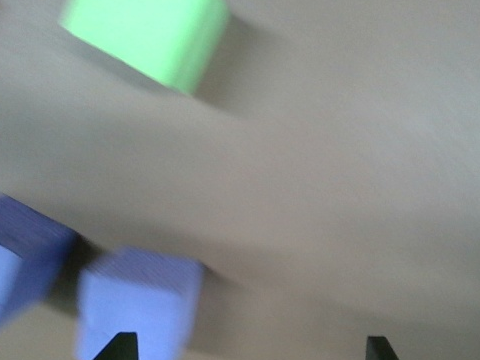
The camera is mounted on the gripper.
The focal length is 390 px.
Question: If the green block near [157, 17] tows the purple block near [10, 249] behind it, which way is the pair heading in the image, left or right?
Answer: Right.

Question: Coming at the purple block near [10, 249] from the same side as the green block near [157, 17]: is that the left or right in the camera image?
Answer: Right.

